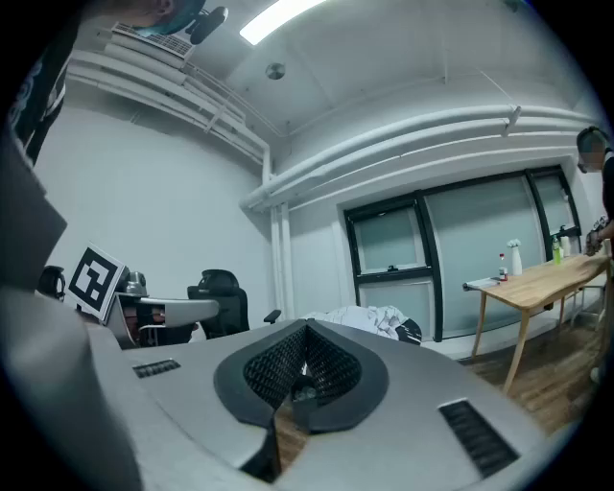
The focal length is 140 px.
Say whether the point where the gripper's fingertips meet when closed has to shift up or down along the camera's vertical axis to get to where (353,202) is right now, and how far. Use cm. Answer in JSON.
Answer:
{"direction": "up", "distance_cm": 53.6}

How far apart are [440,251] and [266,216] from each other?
2.278 metres

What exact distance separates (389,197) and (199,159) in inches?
88.38

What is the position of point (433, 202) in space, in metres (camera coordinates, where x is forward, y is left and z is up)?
(1.265, -1.396, 0.470)

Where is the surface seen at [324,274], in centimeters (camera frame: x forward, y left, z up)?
(158.6, -20.1, -32.9)

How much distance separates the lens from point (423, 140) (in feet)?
2.733

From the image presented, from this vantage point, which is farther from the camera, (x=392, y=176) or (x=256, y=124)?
(x=256, y=124)

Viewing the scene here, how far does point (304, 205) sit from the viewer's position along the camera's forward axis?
181.7 centimetres

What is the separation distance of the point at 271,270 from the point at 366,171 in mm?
1716

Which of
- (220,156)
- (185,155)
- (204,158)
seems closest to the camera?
(185,155)

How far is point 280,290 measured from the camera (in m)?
1.641

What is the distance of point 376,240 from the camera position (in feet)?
5.296

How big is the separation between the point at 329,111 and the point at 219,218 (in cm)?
195.2

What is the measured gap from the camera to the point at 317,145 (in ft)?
5.508

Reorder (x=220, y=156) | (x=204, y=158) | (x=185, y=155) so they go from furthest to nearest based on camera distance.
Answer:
1. (x=220, y=156)
2. (x=204, y=158)
3. (x=185, y=155)

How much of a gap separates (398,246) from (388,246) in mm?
119

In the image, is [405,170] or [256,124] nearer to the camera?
[405,170]

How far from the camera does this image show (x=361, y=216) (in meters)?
1.658

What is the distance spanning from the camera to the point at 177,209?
3.626 ft

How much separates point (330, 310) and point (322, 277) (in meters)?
0.374

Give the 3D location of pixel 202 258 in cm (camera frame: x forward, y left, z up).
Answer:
(126.0, 103.3, -13.1)

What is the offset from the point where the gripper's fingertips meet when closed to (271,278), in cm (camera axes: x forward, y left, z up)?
(186.8, 48.1, -41.5)

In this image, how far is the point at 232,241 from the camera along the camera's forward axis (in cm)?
158.5

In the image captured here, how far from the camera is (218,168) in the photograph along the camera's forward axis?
1.533 m

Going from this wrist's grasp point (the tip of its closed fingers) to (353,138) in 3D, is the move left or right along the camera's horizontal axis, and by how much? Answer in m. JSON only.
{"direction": "right", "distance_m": 0.376}

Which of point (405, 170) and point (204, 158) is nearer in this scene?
point (405, 170)

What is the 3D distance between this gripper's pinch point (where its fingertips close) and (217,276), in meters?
0.933
